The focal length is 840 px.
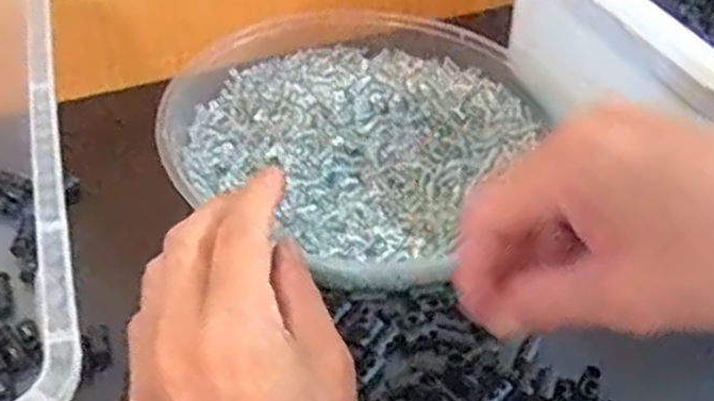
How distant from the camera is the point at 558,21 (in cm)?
50.6

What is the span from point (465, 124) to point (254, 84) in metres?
0.14

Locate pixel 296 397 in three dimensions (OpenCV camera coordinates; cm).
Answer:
(-2.1, 6.7, 28.4)

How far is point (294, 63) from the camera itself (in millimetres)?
551

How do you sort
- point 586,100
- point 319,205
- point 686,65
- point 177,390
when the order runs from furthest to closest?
1. point 586,100
2. point 319,205
3. point 686,65
4. point 177,390

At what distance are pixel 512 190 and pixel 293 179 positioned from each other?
0.640 feet

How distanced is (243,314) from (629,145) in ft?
0.45

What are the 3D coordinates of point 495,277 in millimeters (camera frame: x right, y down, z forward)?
(51, 28, 308)

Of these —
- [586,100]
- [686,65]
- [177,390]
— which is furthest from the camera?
[586,100]

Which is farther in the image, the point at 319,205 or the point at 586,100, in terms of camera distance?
the point at 586,100

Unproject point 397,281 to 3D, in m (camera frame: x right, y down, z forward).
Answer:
(0.020, 0.041, 0.418)

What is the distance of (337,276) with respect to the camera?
1.378 feet

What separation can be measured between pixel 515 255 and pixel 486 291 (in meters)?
0.02

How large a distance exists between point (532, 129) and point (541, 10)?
0.07 m

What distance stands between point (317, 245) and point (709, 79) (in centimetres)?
20.3

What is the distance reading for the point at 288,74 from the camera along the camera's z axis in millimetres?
536

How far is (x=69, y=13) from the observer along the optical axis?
49.8cm

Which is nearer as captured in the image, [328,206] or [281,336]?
[281,336]

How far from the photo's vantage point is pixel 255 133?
0.49 m

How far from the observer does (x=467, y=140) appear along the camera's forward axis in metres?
0.49

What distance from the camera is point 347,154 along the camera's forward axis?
0.47 metres

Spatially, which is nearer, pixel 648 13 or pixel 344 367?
pixel 344 367

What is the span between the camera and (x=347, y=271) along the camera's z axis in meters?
0.42
